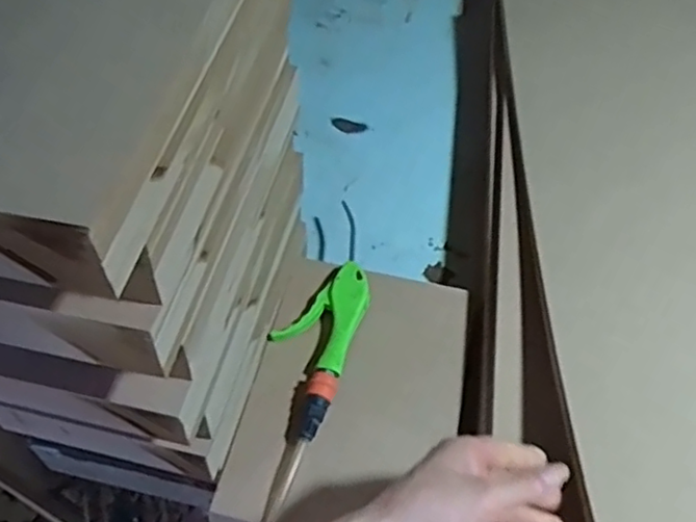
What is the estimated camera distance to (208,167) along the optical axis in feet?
1.320

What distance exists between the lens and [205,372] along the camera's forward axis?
0.482 metres

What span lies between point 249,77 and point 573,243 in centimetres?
44.3

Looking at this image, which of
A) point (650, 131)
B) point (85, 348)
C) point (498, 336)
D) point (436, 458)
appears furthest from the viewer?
point (650, 131)

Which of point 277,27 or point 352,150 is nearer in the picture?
point 277,27

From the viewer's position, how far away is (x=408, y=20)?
1.128m

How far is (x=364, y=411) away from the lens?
0.633 m

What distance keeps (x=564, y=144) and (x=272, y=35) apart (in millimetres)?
460

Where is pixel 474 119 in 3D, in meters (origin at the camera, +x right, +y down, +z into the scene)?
(0.177, -0.198, 0.957)

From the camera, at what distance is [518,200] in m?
0.747

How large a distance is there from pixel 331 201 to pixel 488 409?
0.348 m

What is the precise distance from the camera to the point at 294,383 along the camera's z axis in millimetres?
656

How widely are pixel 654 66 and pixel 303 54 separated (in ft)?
1.616

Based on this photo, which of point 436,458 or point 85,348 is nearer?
point 85,348

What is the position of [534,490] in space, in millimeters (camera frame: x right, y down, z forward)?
(121, 150, 449)

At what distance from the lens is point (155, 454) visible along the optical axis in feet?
1.854

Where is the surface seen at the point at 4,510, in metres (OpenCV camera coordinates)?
(-0.729, 0.529, 1.438)

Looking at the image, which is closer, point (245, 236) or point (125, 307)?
point (125, 307)

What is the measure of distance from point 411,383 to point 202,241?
312mm

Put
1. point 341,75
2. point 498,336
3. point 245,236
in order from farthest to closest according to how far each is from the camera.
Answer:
point 341,75 > point 498,336 > point 245,236

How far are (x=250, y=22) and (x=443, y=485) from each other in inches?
12.48

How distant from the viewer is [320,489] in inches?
23.37

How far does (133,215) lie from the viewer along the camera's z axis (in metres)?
0.307
